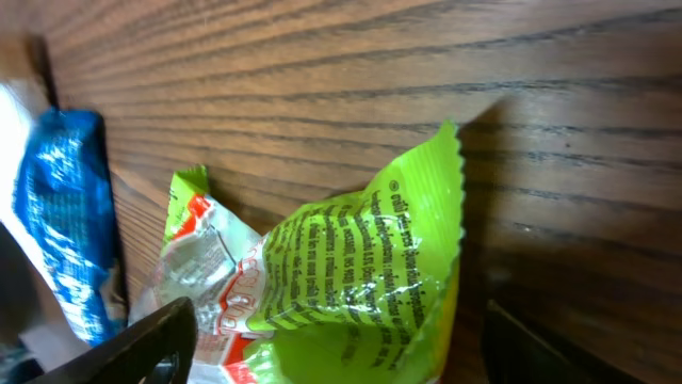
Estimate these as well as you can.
**Question:** how long the blue packet @ column 62, row 207 in real life
No need to be exact.
**Answer:** approximately 16 cm

**Question:** For this image, determine the depth of the blue packet @ column 62, row 207. No need to be exact.
**Answer:** approximately 21 cm

